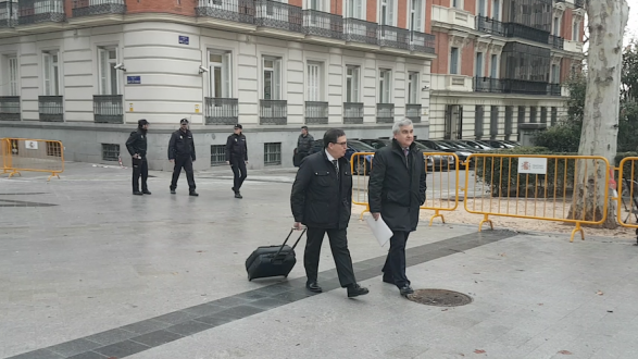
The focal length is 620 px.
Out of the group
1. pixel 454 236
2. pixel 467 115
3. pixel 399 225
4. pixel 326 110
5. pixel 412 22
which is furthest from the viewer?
pixel 467 115

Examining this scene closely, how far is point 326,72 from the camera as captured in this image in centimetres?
2788

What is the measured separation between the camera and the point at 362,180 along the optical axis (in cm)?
1585

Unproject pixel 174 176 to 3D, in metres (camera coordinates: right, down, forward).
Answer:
(-3.34, -0.06, 14.42)

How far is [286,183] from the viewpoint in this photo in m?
18.1

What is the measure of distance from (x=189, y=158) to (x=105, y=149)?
33.4 feet

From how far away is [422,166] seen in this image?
655 centimetres

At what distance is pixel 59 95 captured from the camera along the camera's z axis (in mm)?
24601

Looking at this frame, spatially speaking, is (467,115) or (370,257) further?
(467,115)

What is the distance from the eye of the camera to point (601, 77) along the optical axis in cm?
1009

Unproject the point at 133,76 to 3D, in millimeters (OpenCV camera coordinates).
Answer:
(-6382, -3527, 21491)

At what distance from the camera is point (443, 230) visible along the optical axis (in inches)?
402

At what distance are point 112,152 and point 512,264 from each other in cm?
1830

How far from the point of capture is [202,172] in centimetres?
2217

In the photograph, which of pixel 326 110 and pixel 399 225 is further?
pixel 326 110

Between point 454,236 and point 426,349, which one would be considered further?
point 454,236

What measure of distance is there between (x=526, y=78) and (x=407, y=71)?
15896 millimetres

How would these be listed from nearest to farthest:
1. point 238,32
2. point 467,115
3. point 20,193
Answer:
point 20,193, point 238,32, point 467,115

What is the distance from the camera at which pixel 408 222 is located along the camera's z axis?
6337mm

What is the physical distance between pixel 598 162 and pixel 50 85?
2194 cm

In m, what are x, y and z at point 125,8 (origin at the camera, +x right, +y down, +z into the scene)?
(-6.60, -5.84, 21.38)

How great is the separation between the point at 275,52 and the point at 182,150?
1213 cm

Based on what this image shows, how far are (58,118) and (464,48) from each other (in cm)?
2496
